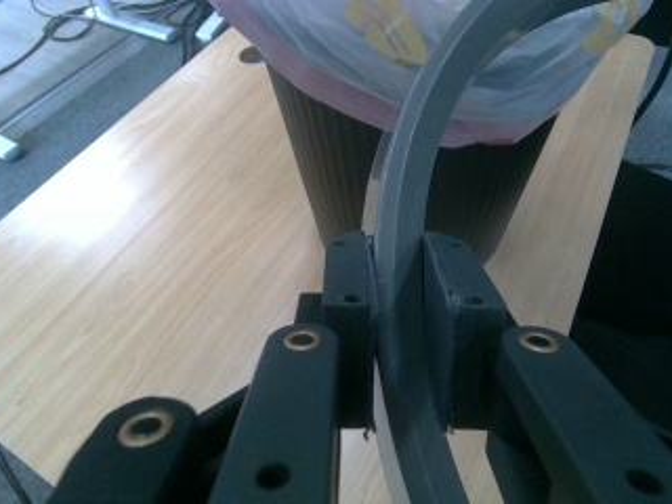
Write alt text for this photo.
A black robotic gripper holds a curved grey piece in front of a dark, ribbed bin with a plastic liner.
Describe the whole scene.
A black two-jawed gripper is closed on a curved grey piece above a light wood-grain tabletop. Behind it stands a dark ribbed bin with a translucent plastic bag folded over its rim. Carpet, cables and pale metal legs are visible in the background.
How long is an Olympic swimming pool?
An Olympic swimming pool is 50 metres long.
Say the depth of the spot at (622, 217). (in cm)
52.1
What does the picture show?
It shows a gripper grasping a curved grey object over a wooden table, with a lined bin just behind it.
